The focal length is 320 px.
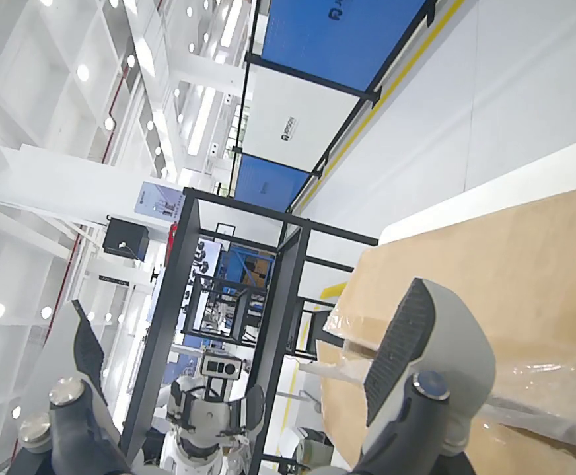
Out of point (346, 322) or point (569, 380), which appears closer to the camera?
point (569, 380)

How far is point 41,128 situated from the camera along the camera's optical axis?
12.124 feet

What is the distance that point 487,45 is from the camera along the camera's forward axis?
5.083ft

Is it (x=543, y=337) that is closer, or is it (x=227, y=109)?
(x=543, y=337)

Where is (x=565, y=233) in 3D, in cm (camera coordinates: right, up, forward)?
(14.3, 0.2, 17.1)

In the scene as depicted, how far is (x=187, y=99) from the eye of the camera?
563.9 centimetres

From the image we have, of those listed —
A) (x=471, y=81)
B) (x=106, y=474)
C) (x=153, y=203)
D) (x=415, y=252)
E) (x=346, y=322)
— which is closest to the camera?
(x=106, y=474)

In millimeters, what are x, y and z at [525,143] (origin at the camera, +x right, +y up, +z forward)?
(825, 322, 1178)

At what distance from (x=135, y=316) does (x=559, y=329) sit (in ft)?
17.792

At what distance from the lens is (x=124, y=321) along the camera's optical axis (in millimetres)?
4743

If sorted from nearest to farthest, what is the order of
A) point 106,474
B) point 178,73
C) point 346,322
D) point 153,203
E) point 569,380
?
point 106,474
point 569,380
point 346,322
point 153,203
point 178,73

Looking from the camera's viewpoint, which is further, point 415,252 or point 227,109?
point 227,109

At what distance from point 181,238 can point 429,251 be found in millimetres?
677

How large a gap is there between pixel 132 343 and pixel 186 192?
481.0 centimetres

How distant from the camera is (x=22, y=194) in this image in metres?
2.962

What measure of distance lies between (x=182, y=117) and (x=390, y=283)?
600.6cm

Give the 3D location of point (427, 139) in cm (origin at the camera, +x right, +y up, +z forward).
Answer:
(74.5, 51.3, 182.0)

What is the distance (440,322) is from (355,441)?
29.4cm

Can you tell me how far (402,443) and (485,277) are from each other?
0.602 ft

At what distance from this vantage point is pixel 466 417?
0.074m

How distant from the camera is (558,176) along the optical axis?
0.362 metres

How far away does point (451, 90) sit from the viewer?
1741mm

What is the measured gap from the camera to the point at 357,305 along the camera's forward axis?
1.245 feet
